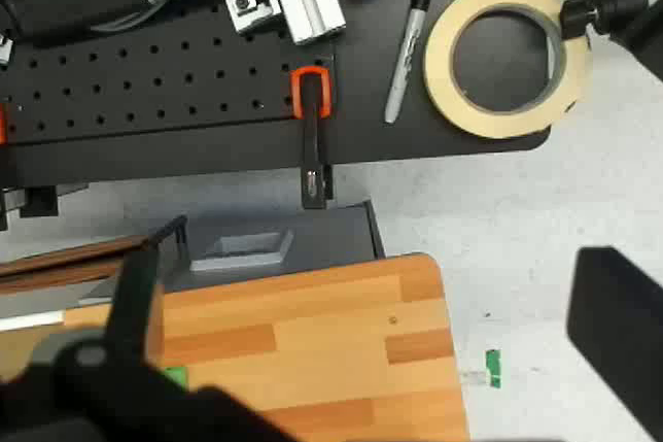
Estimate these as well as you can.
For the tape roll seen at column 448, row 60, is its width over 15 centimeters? no
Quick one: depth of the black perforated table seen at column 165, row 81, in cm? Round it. 59
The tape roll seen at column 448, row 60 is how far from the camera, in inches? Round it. 21
